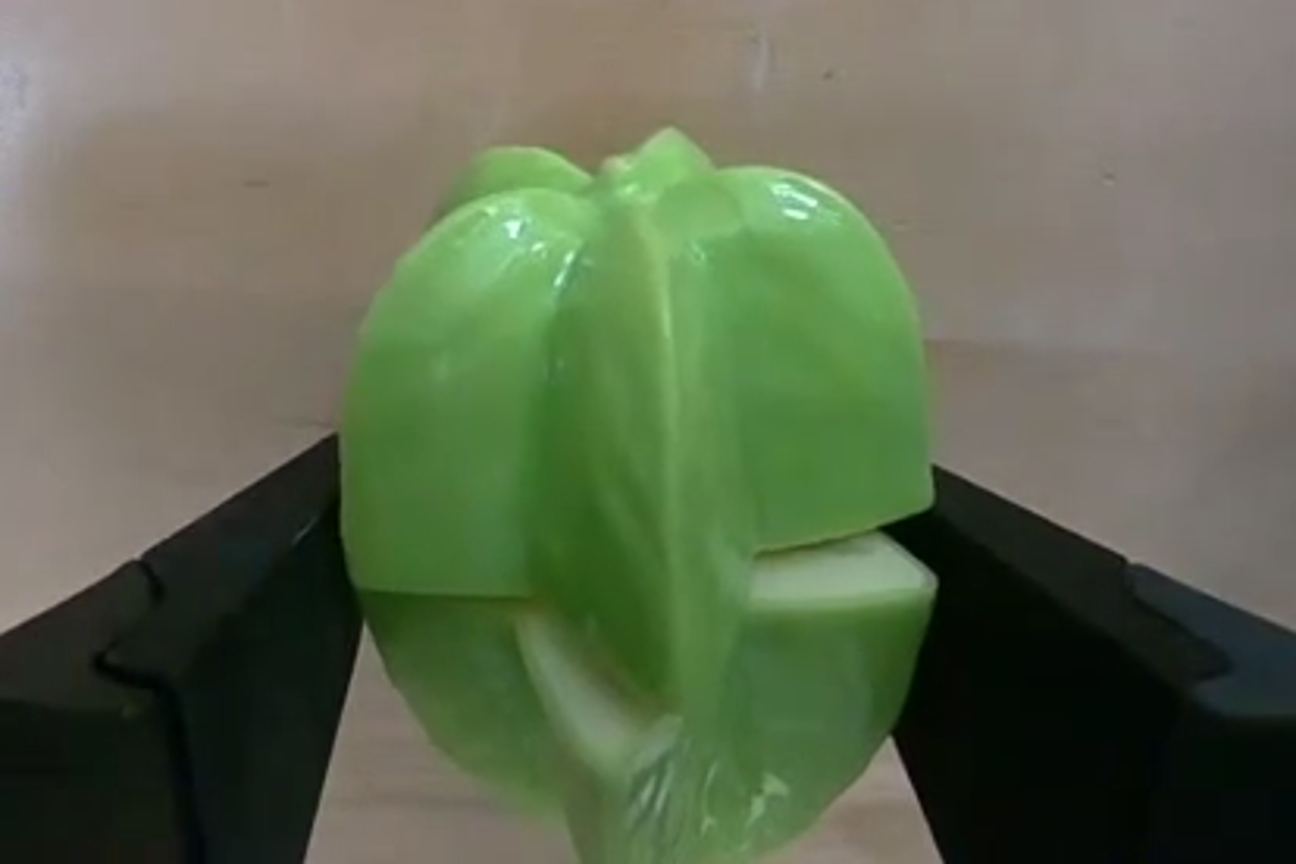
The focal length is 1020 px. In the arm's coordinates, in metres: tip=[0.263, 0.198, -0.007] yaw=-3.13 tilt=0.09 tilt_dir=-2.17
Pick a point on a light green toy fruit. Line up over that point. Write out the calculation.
Light green toy fruit: at (633, 533)
Going straight down, the gripper lands at: (619, 487)
Error right in the image ≈ -0.003 m
Error up in the image ≈ 0.011 m, after correcting for the viewing angle (in raw pixels, the point is below the landing spot)
Image right, in the arm's axes = (cos(yaw), sin(yaw)) = (cos(-3.13), sin(-3.13)) = (-1.000, -0.012)
Image up, in the arm's axes = (-sin(yaw), cos(yaw)) = (0.012, -1.000)
Move = error right * image right + error up * image up = -0.003 * (-1.000, -0.012) + 0.011 * (0.012, -1.000) = (0.003, -0.011) m
New position = tip + move = (0.263, 0.198) + (0.003, -0.011) = (0.266, 0.187) m
Length of the move = sqrt(0.003^2 + (-0.011)^2) = 0.011 m
Lined up already (within 0.02 m)? 0.011 < 0.02, so yes
